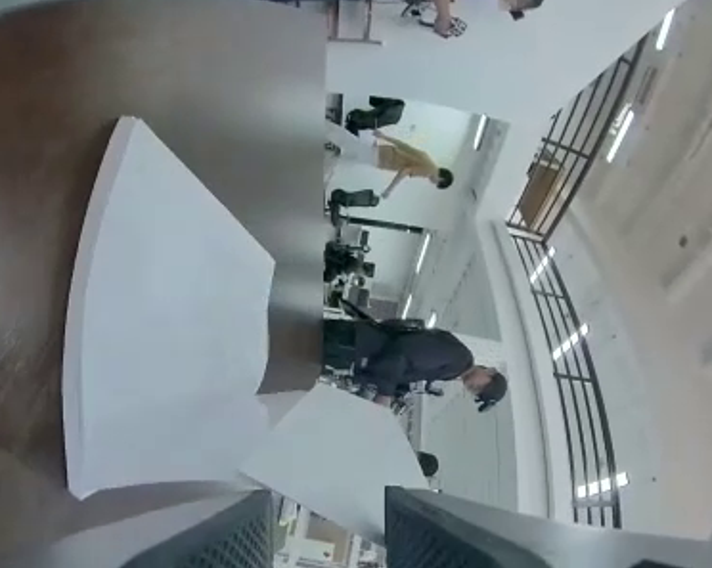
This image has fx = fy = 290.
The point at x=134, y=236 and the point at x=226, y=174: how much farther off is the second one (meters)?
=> About 0.108 metres.
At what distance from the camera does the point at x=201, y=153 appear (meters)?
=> About 0.200 metres.
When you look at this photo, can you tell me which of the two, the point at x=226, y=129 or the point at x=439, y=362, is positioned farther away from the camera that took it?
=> The point at x=439, y=362.
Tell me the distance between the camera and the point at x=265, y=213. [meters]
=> About 0.354 metres.
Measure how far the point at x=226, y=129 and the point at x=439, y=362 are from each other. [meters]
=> About 1.360 metres.
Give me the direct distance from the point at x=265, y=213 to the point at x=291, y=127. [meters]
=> About 0.155 metres.
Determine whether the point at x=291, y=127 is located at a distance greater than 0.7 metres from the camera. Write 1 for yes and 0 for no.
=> 0
